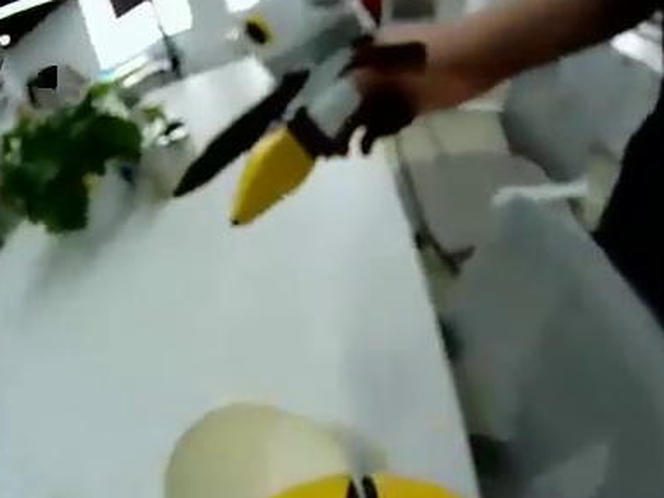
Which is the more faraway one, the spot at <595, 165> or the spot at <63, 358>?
The spot at <595, 165>.
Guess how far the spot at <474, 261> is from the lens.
33.5 cm.
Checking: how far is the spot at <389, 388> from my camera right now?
32.1 cm.
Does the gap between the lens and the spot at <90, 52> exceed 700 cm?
Nope.
